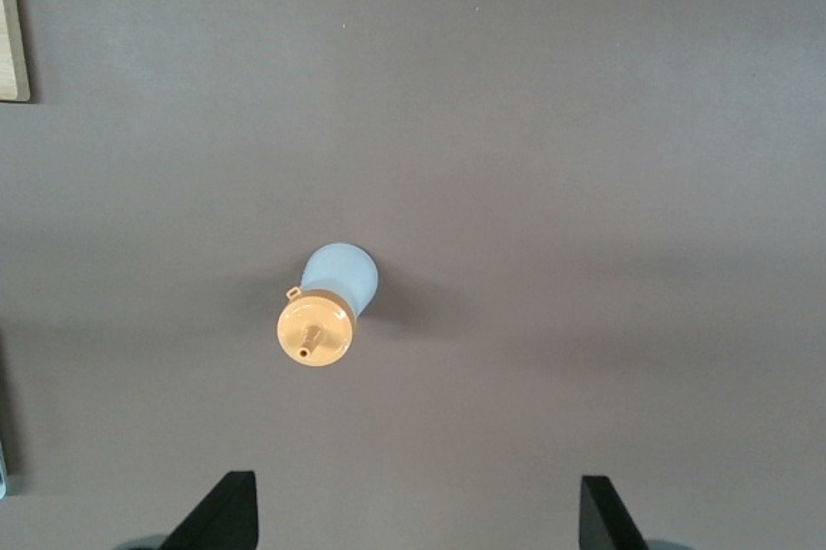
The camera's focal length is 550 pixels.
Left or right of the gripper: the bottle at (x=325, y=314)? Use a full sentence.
Relative to my fingers, the bottle at (x=325, y=314) is on my left.
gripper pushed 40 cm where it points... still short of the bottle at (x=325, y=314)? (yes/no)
no
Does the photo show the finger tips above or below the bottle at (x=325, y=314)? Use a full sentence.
The finger tips appear below the bottle at (x=325, y=314) in the photo.
